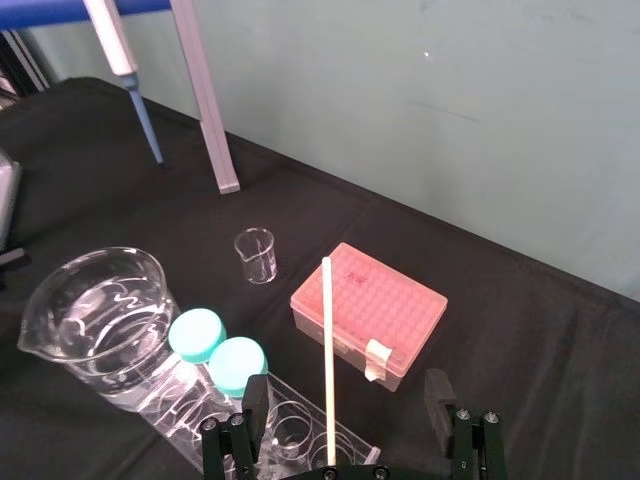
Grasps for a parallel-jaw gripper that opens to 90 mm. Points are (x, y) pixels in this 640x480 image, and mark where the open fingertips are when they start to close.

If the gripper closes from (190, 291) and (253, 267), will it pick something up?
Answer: No

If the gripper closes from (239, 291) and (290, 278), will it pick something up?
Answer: No

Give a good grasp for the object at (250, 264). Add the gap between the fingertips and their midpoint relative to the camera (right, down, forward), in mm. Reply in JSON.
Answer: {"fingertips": [[229, 265], [285, 253]], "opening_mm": 60, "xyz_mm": [-70, 14, 419]}

